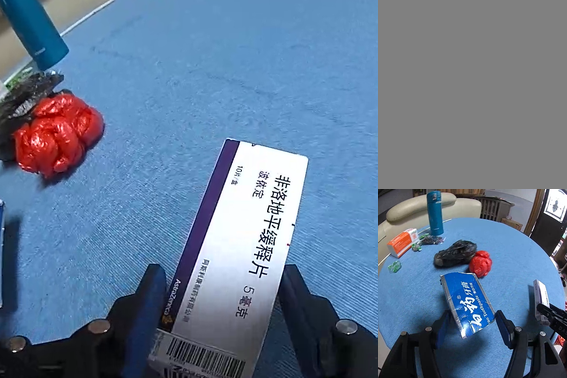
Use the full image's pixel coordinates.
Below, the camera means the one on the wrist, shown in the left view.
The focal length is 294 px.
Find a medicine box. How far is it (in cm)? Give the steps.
Position in the image: (238, 262)
Edge pixels: (182, 254), (278, 284)
Apparent size = sqrt((278 - 182)^2 + (284 - 254)^2) = 101 px
Physical size ≈ 3.9 cm
Distance from the camera = focal length * physical size / apparent size = 294 * 3.9 / 101 = 11.4 cm
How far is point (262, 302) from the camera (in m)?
0.098
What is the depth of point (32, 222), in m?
0.204
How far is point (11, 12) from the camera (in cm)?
30.6
